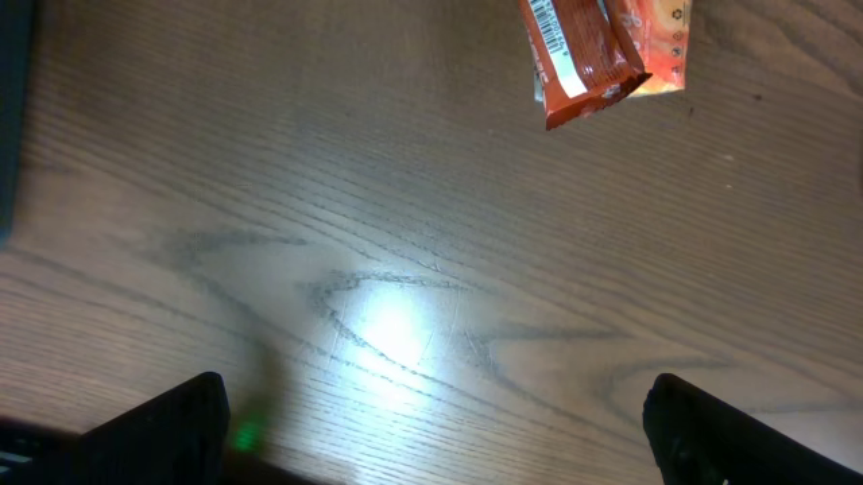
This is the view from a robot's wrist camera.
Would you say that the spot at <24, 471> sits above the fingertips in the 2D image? no
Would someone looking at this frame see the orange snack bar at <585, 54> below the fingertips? no
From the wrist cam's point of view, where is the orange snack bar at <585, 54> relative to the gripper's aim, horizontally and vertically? 0.068 meters to the right, 0.063 meters up
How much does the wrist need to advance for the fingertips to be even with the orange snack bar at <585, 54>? 0.139 meters
